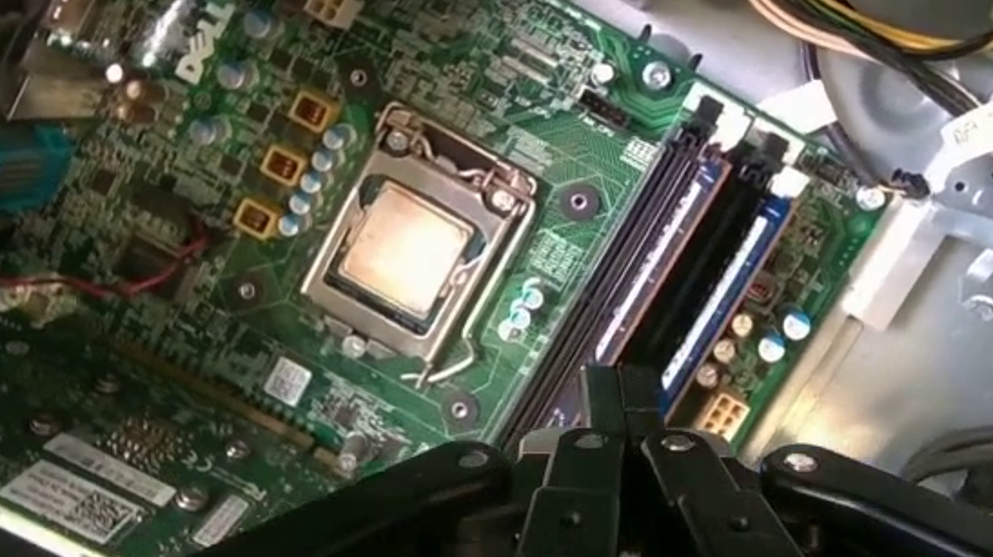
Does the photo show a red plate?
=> No
